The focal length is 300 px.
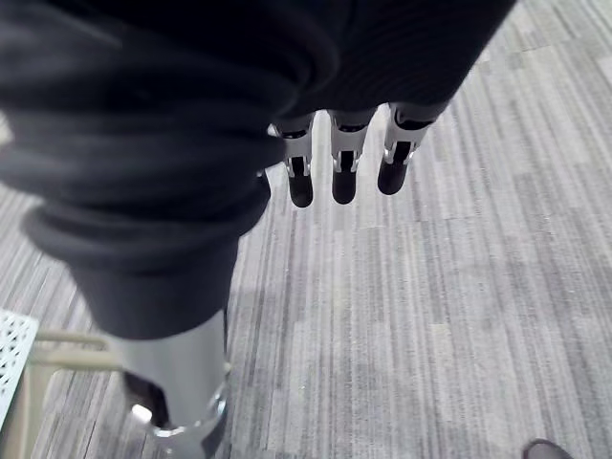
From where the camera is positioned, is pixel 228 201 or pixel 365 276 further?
pixel 365 276

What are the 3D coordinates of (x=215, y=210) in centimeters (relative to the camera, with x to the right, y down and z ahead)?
(-1.6, -0.7, 6.4)

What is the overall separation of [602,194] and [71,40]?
2.620 ft

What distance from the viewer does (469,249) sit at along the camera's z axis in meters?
0.586

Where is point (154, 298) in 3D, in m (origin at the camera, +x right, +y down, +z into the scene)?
(-0.029, 0.012, 0.064)

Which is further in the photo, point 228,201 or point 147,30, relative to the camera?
point 228,201

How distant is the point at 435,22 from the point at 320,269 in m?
0.605

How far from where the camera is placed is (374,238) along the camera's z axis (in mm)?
656

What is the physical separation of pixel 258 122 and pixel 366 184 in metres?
0.701

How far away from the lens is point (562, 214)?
0.566 metres

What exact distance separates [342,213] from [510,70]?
53.5 cm

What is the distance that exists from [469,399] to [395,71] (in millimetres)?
568

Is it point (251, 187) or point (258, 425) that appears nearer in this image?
point (251, 187)

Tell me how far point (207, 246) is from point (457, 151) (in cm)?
76.7

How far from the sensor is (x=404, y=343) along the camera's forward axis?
1.791 ft

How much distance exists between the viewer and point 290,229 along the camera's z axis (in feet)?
2.415

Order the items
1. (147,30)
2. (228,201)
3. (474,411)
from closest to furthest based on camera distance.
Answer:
1. (147,30)
2. (228,201)
3. (474,411)

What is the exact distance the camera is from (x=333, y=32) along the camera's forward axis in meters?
0.057

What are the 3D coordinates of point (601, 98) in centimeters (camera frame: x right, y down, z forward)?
(65.5, -30.6, 62.3)

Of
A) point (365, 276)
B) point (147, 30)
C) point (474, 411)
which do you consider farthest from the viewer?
point (365, 276)

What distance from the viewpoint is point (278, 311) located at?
646mm

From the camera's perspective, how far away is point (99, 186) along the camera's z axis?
5.3 cm

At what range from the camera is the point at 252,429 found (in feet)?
1.863
